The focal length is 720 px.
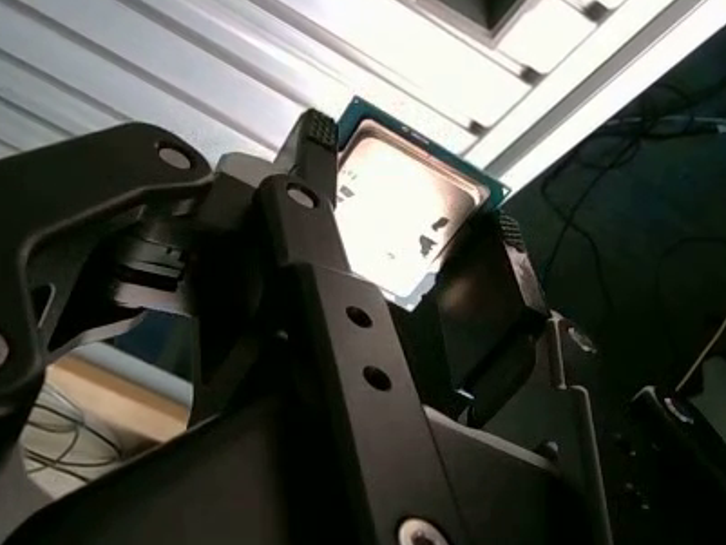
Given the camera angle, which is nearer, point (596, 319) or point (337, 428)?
point (337, 428)

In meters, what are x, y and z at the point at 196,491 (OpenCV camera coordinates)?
(-0.016, 0.021, 0.069)

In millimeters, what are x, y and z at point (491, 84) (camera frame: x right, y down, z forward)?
(57, -84, 322)

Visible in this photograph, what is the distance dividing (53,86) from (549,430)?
14.31 inches

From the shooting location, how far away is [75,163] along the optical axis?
9.5 cm

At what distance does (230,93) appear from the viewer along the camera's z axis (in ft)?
1.184

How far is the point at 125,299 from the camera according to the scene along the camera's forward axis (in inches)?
4.50

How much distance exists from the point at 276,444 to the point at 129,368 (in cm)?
102.7

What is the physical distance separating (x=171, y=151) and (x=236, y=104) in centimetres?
26.6

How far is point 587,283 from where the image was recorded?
171.5 cm

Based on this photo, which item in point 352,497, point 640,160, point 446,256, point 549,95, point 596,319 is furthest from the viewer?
point 596,319

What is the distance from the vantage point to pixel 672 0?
276 millimetres

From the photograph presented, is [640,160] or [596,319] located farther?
[596,319]

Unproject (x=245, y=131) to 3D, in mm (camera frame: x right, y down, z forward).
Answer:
(-63, -75, 380)

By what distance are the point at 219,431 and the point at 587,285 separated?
1.734 metres

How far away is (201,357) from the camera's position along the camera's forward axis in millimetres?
113

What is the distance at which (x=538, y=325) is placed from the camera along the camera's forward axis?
13.2 cm

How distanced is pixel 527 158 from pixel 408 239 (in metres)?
0.204

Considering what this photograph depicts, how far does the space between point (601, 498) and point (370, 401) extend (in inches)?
1.29

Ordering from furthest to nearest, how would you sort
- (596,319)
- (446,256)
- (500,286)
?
(596,319) → (446,256) → (500,286)

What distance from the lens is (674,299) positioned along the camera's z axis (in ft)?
5.539

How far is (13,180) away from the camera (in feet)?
0.285

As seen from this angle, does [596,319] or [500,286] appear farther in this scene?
[596,319]
